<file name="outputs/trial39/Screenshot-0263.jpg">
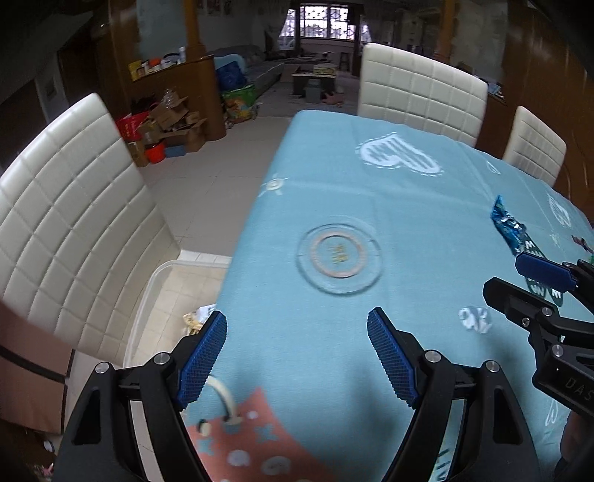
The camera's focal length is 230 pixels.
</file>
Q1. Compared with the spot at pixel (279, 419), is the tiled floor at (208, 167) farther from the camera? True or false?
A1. true

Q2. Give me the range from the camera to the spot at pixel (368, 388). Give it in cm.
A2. approx. 15.4 centimeters

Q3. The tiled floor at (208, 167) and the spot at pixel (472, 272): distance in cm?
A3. approx. 186.6 centimeters

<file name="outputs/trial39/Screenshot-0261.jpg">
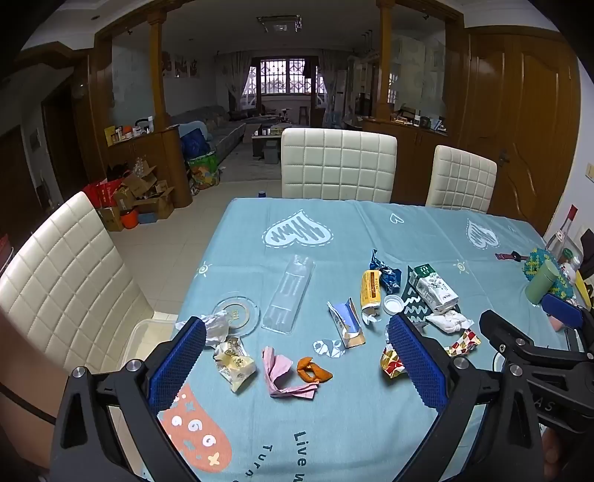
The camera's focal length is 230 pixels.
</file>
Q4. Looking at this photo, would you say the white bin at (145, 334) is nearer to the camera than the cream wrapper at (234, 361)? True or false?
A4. false

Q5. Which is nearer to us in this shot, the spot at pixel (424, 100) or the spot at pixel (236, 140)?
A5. the spot at pixel (424, 100)

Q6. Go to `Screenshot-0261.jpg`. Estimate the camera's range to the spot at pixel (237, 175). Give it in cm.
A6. approx. 281.2 centimeters

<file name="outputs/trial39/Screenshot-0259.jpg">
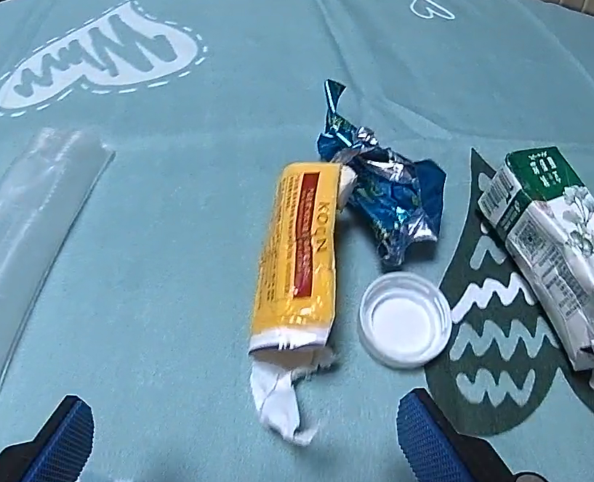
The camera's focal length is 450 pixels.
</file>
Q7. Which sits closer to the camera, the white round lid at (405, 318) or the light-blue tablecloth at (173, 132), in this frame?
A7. the white round lid

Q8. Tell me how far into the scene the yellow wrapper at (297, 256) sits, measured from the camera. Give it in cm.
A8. approx. 16.8 centimeters

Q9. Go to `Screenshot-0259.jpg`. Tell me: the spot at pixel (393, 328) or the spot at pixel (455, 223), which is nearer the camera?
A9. the spot at pixel (393, 328)

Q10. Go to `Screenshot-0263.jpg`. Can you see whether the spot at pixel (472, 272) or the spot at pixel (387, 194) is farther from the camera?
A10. the spot at pixel (387, 194)

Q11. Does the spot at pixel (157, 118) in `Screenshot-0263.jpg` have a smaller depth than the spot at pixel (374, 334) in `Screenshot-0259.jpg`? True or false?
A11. false

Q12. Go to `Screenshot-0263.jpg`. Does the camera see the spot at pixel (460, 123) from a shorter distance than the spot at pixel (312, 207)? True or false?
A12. false

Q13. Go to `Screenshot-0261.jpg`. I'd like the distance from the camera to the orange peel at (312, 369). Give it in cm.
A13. approx. 28.8 centimeters

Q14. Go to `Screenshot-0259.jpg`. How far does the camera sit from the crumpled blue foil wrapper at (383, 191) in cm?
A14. approx. 20.3 centimeters

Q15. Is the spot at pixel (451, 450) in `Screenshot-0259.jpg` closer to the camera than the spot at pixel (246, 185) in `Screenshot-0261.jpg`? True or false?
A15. true

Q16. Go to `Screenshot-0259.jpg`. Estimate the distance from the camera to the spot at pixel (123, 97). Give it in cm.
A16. approx. 26.6 centimeters

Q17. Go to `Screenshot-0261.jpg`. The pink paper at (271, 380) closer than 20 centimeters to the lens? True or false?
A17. false

